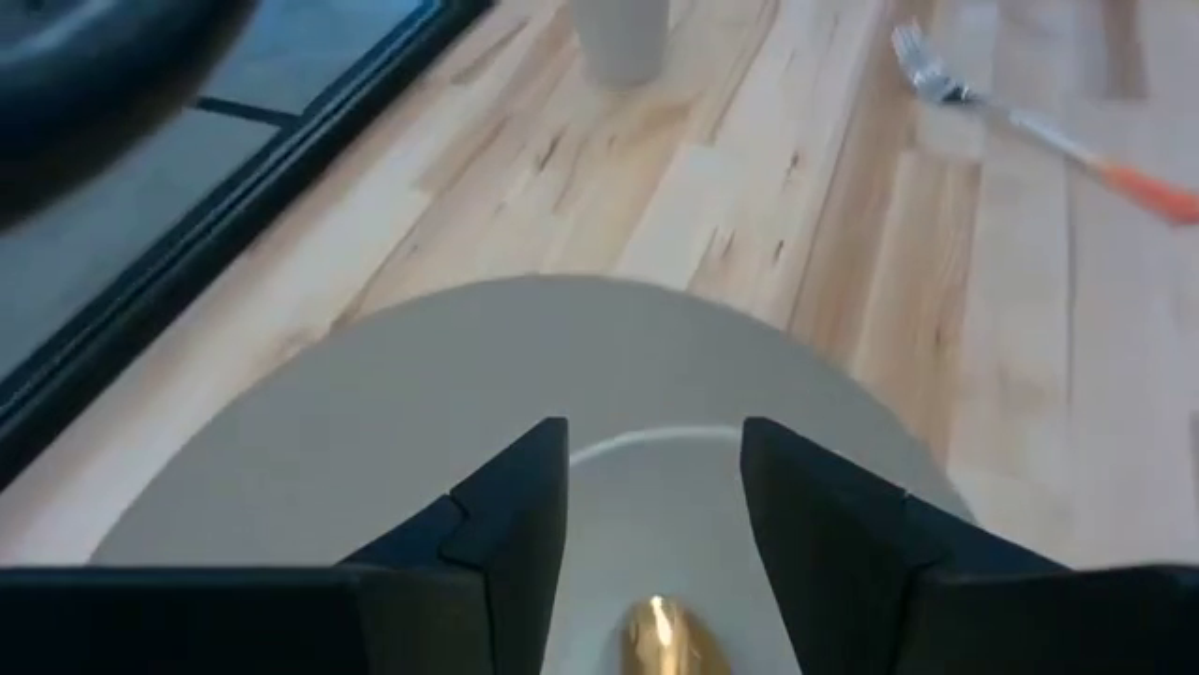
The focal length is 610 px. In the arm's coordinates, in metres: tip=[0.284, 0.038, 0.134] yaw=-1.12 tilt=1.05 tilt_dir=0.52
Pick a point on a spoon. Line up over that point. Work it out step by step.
Spoon: pixel (667, 645)
Going straight down, the gripper lands at: (686, 642)
Offset right in the picture: about -0.006 m
Offset up in the picture: about -0.001 m
Picture right, in the arm's axes = (cos(yaw), sin(yaw)) = (cos(-1.12), sin(-1.12)) = (0.436, -0.900)
Picture up, in the arm's axes = (-sin(yaw), cos(yaw)) = (0.900, 0.436)
Move = offset right * picture right + offset up * picture up = -0.006 * (0.436, -0.900) + (-0.001) * (0.900, 0.436) = (-0.004, 0.005) m
Target = tip + move = (0.284, 0.038) + (-0.004, 0.005) = (0.280, 0.043) m
Distance to move = sqrt((-0.004)^2 + 0.005^2) = 0.006 m
Lined up to begin with (within 0.02 m)? 0.006 < 0.02, so yes
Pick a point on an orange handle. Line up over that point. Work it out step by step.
Orange handle: pixel (1168, 199)
Going straight down, the gripper lands at: (686, 642)
Offset right in the picture: about 0.275 m
Offset up in the picture: about 0.207 m
Picture right, in the arm's axes = (cos(yaw), sin(yaw)) = (cos(-1.12), sin(-1.12)) = (0.436, -0.900)
Picture up, in the arm's axes = (-sin(yaw), cos(yaw)) = (0.900, 0.436)
Move = offset right * picture right + offset up * picture up = 0.275 * (0.436, -0.900) + 0.207 * (0.900, 0.436) = (0.306, -0.157) m
Target = tip + move = (0.284, 0.038) + (0.306, -0.157) = (0.590, -0.119) m
Distance to move = sqrt(0.306^2 + (-0.157)^2) = 0.344 m
Lined up to begin with (within 0.02 m)? 0.344 >= 0.02, so no
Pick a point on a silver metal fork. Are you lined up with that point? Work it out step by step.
Silver metal fork: pixel (943, 90)
Going straight down, the gripper lands at: (686, 642)
Offset right in the picture: about 0.200 m
Offset up in the picture: about 0.326 m
Picture right, in the arm's axes = (cos(yaw), sin(yaw)) = (cos(-1.12), sin(-1.12)) = (0.436, -0.900)
Picture up, in the arm's axes = (-sin(yaw), cos(yaw)) = (0.900, 0.436)
Move = offset right * picture right + offset up * picture up = 0.200 * (0.436, -0.900) + 0.326 * (0.900, 0.436) = (0.381, -0.038) m
Target = tip + move = (0.284, 0.038) + (0.381, -0.038) = (0.665, 0.000) m
Distance to move = sqrt(0.381^2 + (-0.038)^2) = 0.383 m
Lined up (within 0.02 m)? 0.383 >= 0.02, so no
